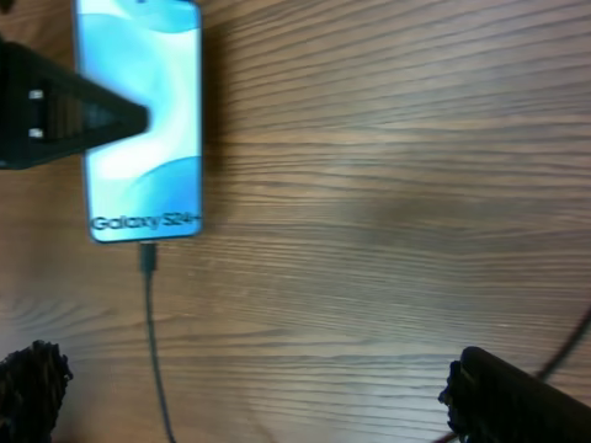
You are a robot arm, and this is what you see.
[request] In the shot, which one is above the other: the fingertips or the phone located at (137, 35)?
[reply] the phone located at (137, 35)
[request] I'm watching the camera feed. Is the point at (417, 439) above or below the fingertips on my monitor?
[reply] below
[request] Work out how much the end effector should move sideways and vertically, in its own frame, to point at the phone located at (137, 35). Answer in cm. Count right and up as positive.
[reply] -7.9, 7.3
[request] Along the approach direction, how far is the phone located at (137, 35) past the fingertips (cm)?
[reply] 19.8
